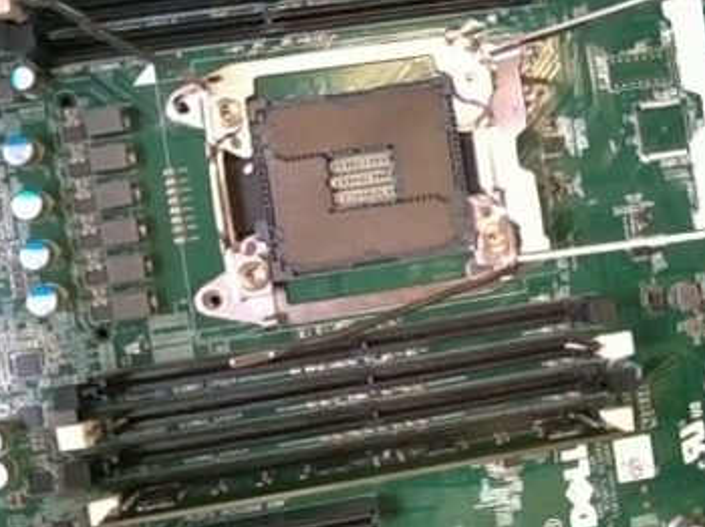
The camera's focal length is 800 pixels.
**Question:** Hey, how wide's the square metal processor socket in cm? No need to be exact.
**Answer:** 6 centimeters.

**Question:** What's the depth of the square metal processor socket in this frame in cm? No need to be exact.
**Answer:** 23 centimeters.

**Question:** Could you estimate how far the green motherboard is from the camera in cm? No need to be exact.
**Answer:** 23 centimeters.

